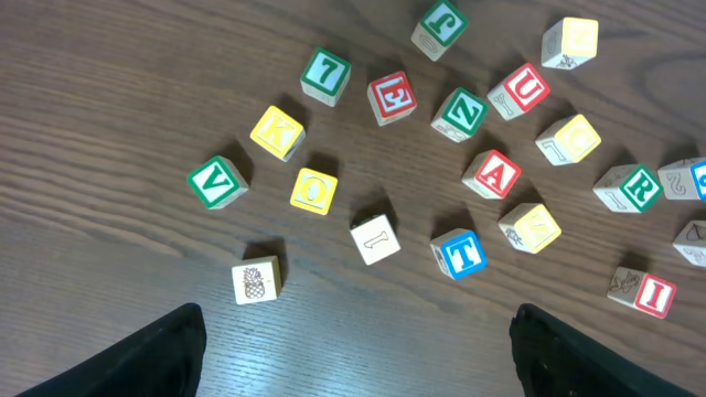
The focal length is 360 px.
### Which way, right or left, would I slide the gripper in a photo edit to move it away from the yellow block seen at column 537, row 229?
Left.

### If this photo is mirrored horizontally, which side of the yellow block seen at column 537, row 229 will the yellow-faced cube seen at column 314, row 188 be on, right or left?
Right.

